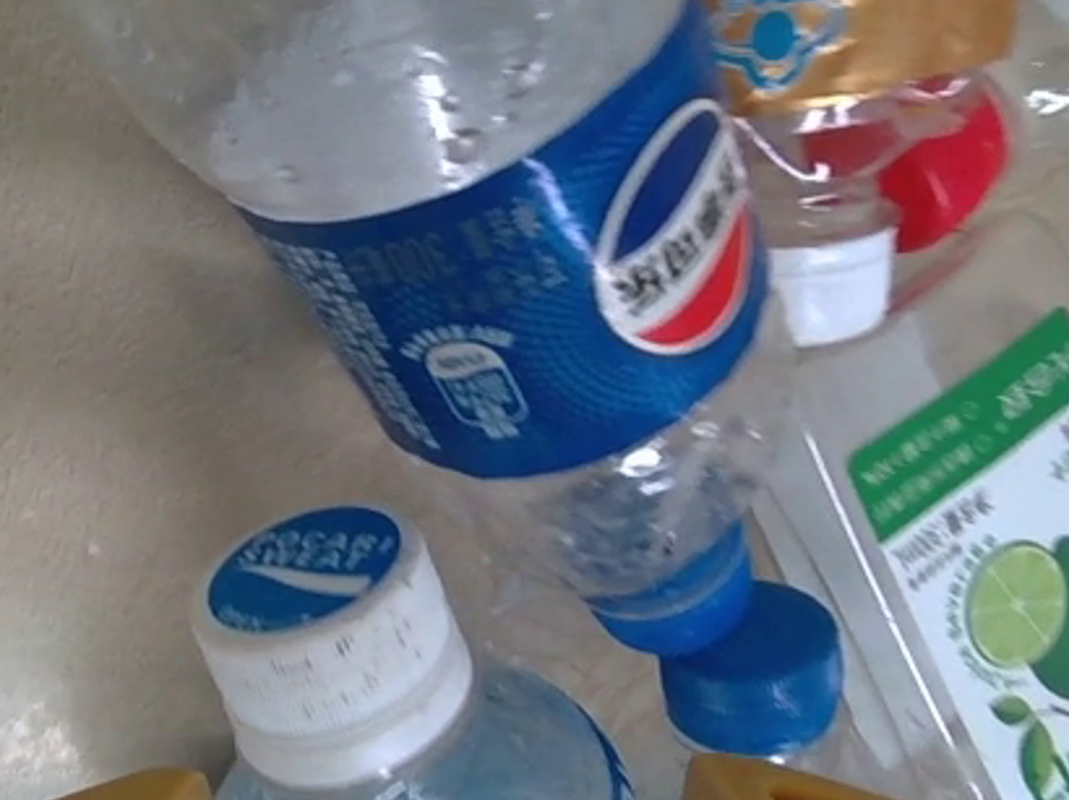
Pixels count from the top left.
Taking the white cap at (322, 624) as the fixed target, in which direction, right or left, must the blue label at (530, 321) travel within the frame?
left

Is the white cap at (322, 624) narrow enough to fit in the gripper, which opens to 2 inches? Reply YES or NO.
YES

Toward the blue label at (530, 321) in the image: is the white cap at (322, 624) moved up or down?
up

